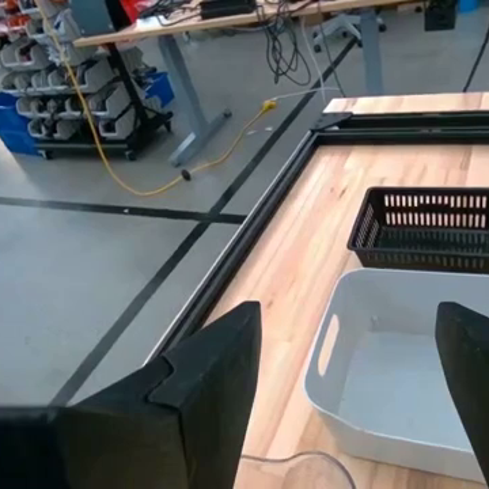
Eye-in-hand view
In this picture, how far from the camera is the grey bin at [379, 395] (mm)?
about 381 millimeters
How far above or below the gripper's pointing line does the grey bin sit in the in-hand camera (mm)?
down by 195 millimeters
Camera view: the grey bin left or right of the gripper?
right
